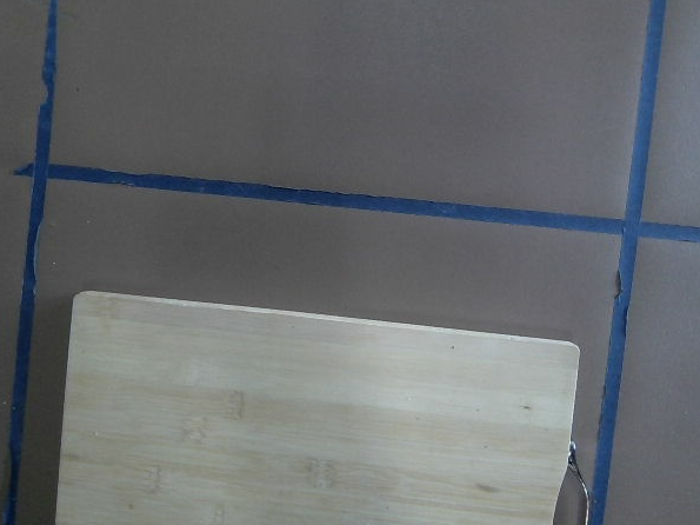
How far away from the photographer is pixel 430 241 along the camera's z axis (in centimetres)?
36.8

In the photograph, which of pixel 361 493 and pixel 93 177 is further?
pixel 93 177

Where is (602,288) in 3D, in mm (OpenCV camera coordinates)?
(170, 18, 362)

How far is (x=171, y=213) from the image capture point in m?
0.378

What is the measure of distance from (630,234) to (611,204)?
0.024 meters

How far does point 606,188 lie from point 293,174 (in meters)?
0.211

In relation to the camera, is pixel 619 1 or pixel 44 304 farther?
pixel 44 304

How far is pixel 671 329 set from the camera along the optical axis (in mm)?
360

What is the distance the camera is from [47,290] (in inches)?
15.16

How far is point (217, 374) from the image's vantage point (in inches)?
14.27

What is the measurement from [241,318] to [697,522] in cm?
33.7

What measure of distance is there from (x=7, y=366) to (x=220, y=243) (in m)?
0.177

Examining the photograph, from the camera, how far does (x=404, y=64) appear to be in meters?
0.366

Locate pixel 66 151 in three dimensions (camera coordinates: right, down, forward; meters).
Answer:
(-0.198, -0.078, 0.382)

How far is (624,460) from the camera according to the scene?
36.4 centimetres

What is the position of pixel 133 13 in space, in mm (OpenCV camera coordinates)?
(-150, -172, 377)

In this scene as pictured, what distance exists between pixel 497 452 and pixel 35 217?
0.354 metres

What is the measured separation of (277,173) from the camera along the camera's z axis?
37.3cm

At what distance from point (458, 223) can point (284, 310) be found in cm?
13.3

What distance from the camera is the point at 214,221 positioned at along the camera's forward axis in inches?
14.82
